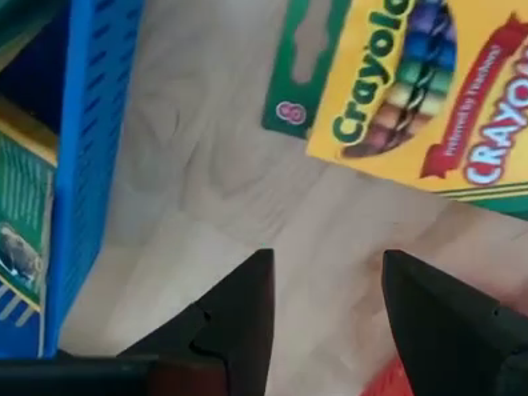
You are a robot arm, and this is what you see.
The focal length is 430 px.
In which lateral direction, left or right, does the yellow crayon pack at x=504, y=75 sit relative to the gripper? Right.
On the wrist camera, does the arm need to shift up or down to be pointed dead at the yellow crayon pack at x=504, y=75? Up.
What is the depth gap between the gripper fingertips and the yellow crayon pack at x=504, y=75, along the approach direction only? 3.2cm.
